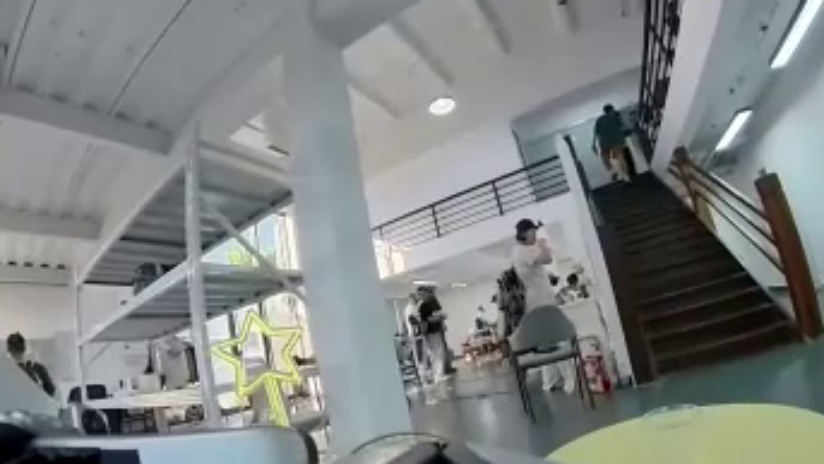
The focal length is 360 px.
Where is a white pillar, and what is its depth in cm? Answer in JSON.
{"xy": [337, 263], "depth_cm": 133.5}
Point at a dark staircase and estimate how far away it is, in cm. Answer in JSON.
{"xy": [681, 272], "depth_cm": 336.6}
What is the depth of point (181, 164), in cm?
113.3
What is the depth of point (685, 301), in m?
3.012
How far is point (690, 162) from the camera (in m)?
3.910
